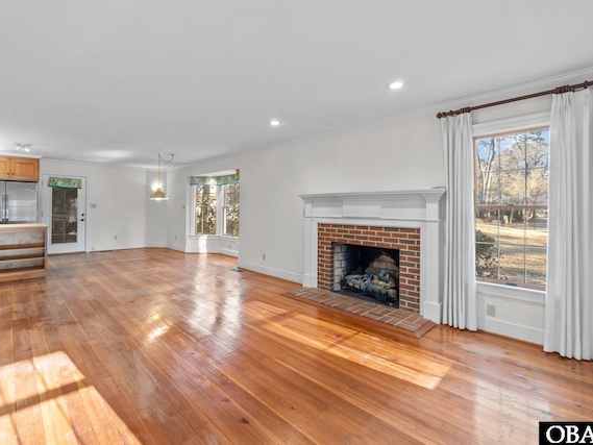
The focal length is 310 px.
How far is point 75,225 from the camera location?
8030mm

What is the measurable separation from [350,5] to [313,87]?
125 cm

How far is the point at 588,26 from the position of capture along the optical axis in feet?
7.23

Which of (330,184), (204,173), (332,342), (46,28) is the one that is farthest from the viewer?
(204,173)

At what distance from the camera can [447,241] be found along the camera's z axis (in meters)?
3.53

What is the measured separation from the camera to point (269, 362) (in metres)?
2.59

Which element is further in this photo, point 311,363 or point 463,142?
point 463,142

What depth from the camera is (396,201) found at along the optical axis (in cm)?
394

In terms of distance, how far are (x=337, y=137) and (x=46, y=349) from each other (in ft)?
14.3

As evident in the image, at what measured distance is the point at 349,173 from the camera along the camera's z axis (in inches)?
184

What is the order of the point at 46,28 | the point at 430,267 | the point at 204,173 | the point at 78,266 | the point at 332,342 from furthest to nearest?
the point at 204,173 > the point at 78,266 > the point at 430,267 > the point at 332,342 > the point at 46,28

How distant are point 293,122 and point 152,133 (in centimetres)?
246

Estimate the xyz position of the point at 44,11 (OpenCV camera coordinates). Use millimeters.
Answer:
(-1636, -1364, 1929)

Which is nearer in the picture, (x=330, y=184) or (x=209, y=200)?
(x=330, y=184)

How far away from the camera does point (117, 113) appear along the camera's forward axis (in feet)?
13.0

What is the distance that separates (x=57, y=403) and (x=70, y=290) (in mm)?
3286

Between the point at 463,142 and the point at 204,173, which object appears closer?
the point at 463,142

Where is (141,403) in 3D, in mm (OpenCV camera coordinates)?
(-1012, 1180, 1964)

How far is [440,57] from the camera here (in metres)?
2.60

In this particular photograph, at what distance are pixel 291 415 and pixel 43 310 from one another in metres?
3.60

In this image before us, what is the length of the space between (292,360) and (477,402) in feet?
4.45

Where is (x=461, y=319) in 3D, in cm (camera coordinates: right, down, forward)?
(177, 105, 341)

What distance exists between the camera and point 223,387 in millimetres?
2194
